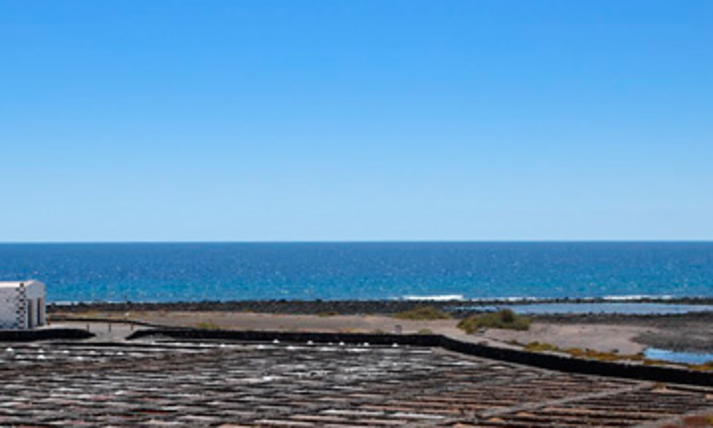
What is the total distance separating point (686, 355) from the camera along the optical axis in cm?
5661

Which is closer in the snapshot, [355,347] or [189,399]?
[189,399]

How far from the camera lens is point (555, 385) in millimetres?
37123

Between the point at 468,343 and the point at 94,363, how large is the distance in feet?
44.5

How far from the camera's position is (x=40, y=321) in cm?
5166

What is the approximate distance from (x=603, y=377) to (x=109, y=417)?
16.0 metres

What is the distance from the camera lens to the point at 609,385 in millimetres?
37165

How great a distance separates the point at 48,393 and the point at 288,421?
312 inches

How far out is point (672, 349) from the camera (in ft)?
193

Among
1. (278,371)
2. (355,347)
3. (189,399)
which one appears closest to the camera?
(189,399)

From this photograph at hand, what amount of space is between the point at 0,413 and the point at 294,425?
23.5 ft

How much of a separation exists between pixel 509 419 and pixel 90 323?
29.5 metres

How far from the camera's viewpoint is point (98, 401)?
32.6m

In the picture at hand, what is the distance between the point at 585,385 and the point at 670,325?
37.7 m

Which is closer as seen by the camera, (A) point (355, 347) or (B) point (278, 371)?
(B) point (278, 371)

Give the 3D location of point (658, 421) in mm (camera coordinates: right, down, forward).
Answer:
(7027, 4823, 30227)

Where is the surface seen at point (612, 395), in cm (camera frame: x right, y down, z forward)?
(691, 489, 3500)

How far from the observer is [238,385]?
36.7 metres

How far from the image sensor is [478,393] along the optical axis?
3546 cm

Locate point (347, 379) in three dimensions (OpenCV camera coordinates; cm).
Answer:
(-27, 494, 3862)

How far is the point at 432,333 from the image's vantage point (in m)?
50.8

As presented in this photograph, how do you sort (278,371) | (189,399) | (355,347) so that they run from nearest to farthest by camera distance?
(189,399)
(278,371)
(355,347)
